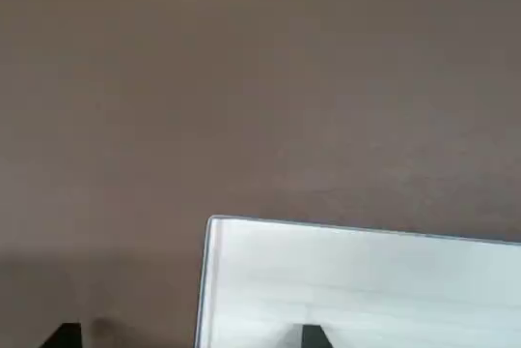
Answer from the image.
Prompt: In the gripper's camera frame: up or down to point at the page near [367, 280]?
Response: up

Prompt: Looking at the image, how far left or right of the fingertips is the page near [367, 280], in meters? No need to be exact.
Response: right by 0.07

